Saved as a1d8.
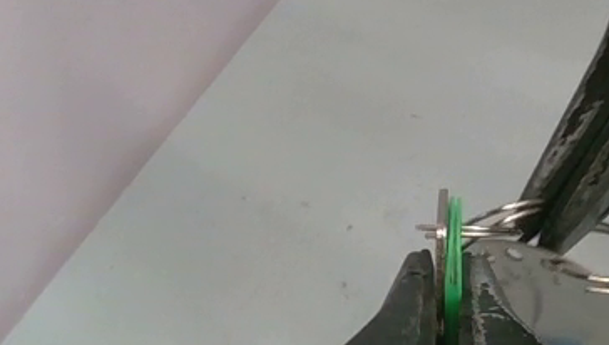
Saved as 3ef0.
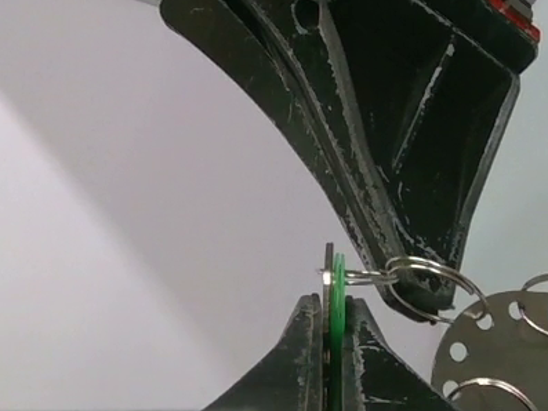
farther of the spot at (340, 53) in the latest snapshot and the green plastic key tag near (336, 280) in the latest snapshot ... the spot at (340, 53) in the latest snapshot
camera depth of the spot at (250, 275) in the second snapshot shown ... 765 millimeters
